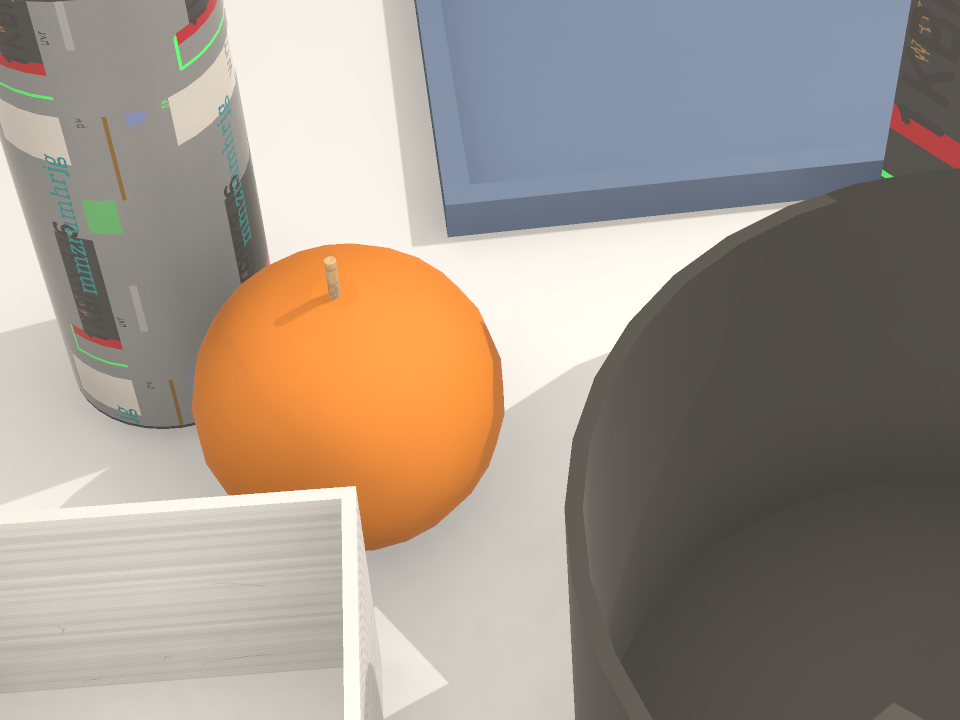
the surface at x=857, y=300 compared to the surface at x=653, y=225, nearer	surface at x=857, y=300
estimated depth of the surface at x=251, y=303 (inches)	14.6
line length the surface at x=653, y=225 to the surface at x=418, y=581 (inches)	5.2
